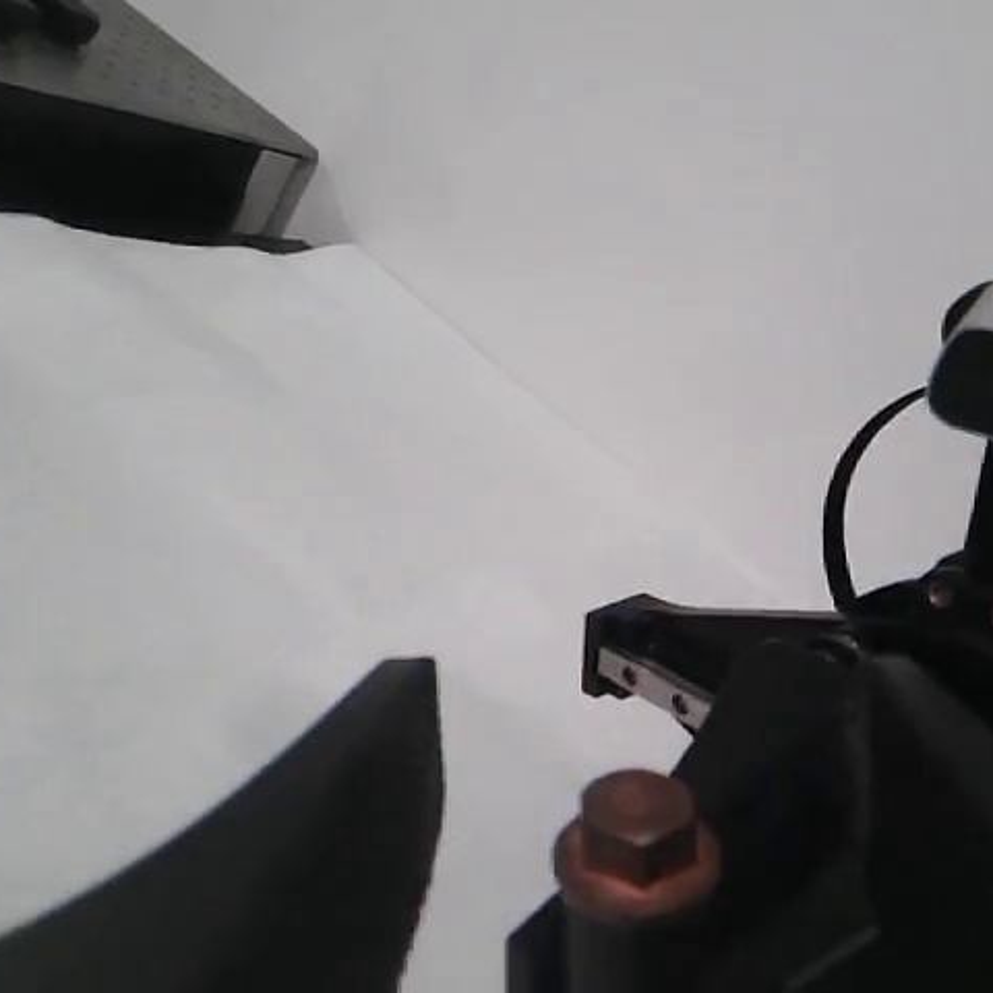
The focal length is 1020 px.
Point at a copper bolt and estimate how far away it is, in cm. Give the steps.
Pixel: (636, 859)
Edges: (557, 845), (718, 845)
Apparent size = 718 − 557 = 161 px
True size ≈ 2.0 cm
Depth = focal length × true size / apparent size = 1020 × 2.0 / 161 = 12.7 cm
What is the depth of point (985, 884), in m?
0.073
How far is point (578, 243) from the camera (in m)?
0.757
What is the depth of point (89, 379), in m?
0.454
